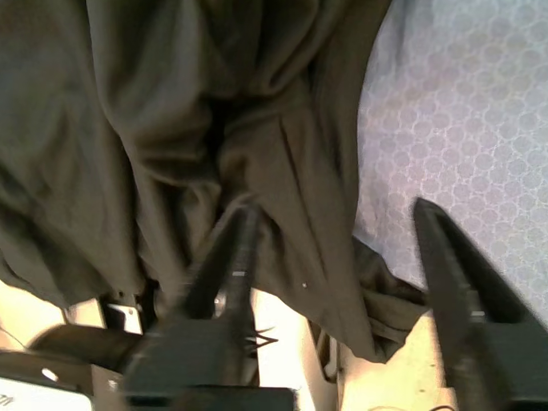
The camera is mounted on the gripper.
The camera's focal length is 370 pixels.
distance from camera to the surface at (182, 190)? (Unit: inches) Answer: It's about 6.9in away.
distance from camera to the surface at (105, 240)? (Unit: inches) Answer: It's about 7.7in away.
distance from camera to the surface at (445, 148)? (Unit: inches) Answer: It's about 5.6in away.
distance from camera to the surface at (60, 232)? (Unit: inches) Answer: It's about 8.0in away.
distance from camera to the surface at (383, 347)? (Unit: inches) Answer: It's about 7.7in away.
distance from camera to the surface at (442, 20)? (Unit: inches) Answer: It's about 5.0in away.
